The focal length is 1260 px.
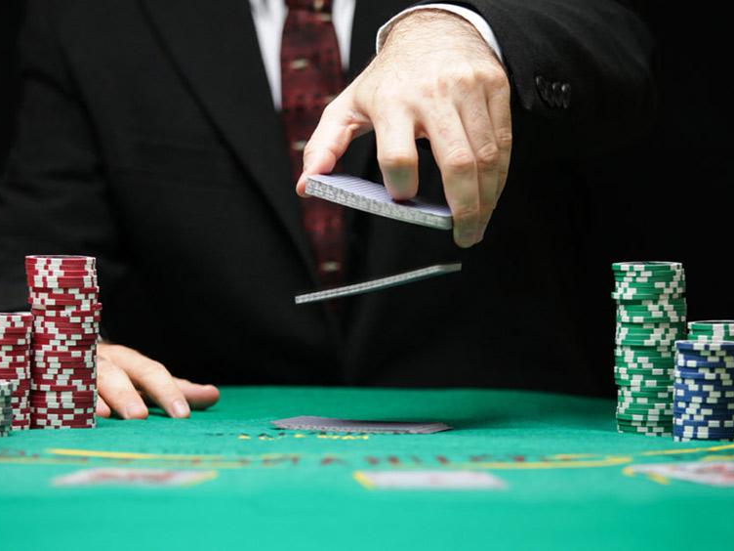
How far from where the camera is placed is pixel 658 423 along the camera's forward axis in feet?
7.90

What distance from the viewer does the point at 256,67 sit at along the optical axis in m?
4.03

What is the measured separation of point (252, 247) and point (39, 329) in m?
1.60

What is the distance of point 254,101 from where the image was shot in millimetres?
4009

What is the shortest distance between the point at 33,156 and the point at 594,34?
194cm

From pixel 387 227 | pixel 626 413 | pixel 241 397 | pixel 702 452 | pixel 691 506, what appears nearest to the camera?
pixel 691 506

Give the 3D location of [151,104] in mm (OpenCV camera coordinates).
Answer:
(-708, -564, 4159)

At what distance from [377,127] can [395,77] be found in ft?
0.37

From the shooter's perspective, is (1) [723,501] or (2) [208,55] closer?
(1) [723,501]

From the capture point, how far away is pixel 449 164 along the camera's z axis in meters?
2.31

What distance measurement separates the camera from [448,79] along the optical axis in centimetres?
236

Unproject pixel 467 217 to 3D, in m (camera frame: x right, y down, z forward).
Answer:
(0.19, -0.11, 2.37)

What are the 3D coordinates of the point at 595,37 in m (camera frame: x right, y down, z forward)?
(0.60, -0.62, 3.28)

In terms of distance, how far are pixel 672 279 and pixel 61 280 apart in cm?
120

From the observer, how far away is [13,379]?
8.08 ft

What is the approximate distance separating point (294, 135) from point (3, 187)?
995 mm

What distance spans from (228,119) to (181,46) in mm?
301

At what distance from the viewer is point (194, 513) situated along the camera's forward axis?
153 centimetres

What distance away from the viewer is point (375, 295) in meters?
3.96

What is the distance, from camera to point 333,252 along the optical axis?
13.1ft

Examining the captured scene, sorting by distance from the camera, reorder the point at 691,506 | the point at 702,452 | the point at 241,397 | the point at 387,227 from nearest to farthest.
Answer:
the point at 691,506 < the point at 702,452 < the point at 241,397 < the point at 387,227

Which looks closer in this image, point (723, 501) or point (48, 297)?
point (723, 501)

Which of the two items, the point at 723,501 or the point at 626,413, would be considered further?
the point at 626,413
